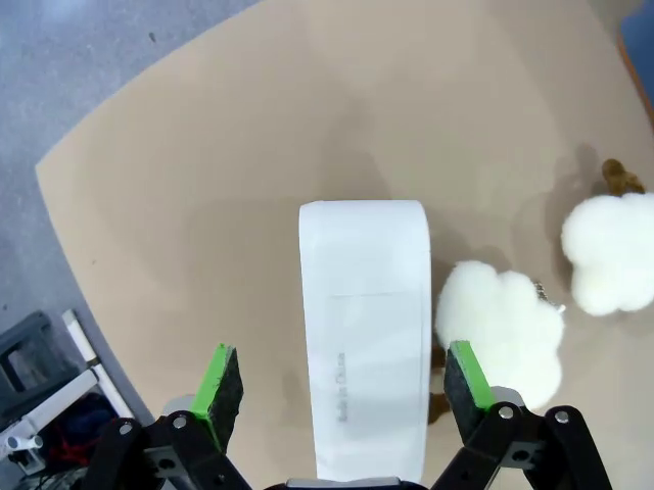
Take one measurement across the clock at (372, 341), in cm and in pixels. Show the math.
Physical size ≈ 4.6 cm
Opposite edges: (306, 341), (429, 341)
Size in pixels = 429 - 306 = 123 px
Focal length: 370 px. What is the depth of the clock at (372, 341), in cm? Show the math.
Depth = focal length × physical size / size in pixels = 370 × 4.6 / 123 = 13.8 cm
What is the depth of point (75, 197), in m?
0.199
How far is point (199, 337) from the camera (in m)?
0.205
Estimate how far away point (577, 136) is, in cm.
18.6
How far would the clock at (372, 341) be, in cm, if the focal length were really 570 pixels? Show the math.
Depth = focal length × physical size / size in pixels = 570 × 4.6 / 123 = 21.3 cm
